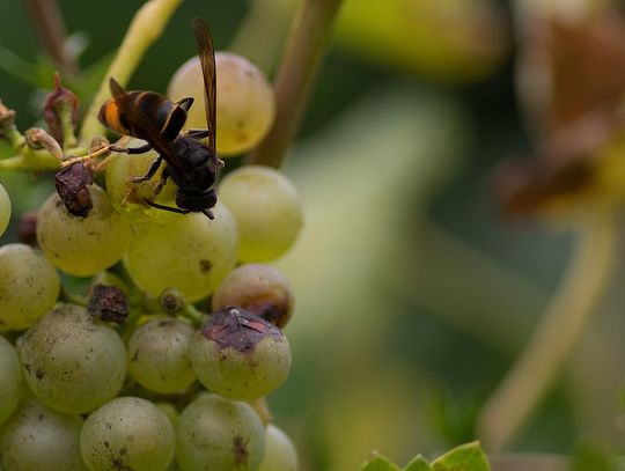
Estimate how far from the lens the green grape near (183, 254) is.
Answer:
Roughly 0.225 m.
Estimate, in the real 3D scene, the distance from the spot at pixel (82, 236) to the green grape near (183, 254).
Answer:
Roughly 0.015 m.
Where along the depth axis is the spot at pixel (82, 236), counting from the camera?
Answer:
Roughly 0.216 m.
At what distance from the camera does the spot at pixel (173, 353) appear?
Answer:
Roughly 0.217 m.
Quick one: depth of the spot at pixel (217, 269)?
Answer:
Roughly 0.226 m.
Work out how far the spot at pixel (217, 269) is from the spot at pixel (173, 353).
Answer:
Roughly 0.014 m.
